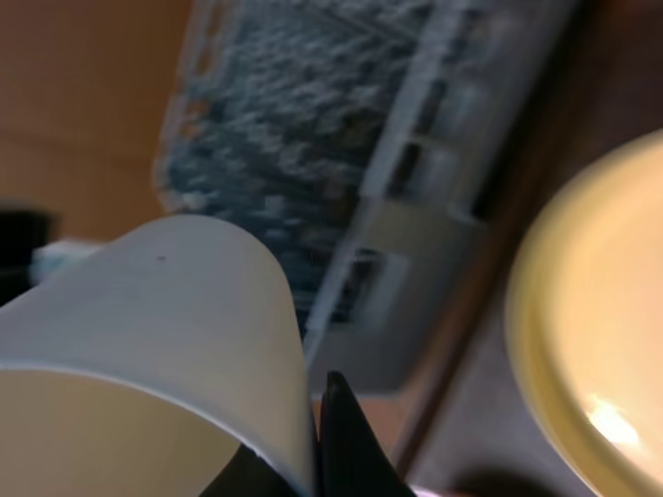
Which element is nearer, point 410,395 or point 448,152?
point 448,152

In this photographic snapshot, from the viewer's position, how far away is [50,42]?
2.205 feet

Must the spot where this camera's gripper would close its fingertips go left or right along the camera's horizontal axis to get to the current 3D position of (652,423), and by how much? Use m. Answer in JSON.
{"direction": "right", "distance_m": 0.158}

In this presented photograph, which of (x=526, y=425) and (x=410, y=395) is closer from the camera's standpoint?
(x=526, y=425)

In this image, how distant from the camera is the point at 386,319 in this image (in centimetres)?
30.8

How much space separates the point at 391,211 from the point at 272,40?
0.355 m

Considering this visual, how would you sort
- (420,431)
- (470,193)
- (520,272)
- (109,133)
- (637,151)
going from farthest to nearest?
(109,133)
(420,431)
(470,193)
(520,272)
(637,151)

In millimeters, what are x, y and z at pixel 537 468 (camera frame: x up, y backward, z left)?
(-126, -261, -117)

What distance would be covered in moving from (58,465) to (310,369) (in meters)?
0.201

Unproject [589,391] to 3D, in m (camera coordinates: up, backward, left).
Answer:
(-0.076, -0.244, -0.136)

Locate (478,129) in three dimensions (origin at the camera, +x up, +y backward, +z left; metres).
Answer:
(0.071, -0.272, -0.087)

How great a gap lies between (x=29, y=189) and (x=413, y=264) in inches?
30.33

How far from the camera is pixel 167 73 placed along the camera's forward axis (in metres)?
0.775

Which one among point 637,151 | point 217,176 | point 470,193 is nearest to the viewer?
point 637,151

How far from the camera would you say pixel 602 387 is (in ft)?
0.784

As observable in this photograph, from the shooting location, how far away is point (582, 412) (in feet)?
0.803

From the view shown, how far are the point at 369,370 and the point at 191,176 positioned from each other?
409 mm

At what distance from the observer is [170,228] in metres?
0.121

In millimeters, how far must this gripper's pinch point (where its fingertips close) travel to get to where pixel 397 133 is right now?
186

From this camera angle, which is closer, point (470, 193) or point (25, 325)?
point (25, 325)

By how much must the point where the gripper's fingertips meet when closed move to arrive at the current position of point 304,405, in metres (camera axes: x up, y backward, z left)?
(0.006, 0.015, -0.001)

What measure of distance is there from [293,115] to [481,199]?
0.275 m

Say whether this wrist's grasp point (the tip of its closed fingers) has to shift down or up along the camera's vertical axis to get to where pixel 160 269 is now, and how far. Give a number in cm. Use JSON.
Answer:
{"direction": "up", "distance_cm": 3.0}

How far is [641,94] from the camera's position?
0.803ft

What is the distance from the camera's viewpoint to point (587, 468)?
0.233 meters

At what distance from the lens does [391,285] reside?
0.296 metres

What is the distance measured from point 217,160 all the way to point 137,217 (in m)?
0.398
